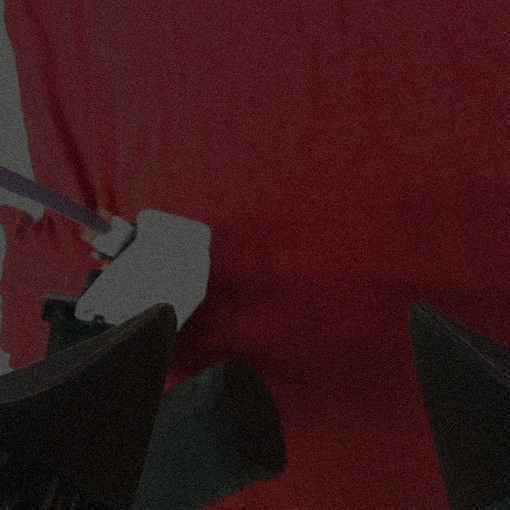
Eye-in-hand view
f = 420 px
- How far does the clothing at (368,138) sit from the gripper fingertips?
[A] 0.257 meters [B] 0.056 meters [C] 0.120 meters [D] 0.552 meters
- C
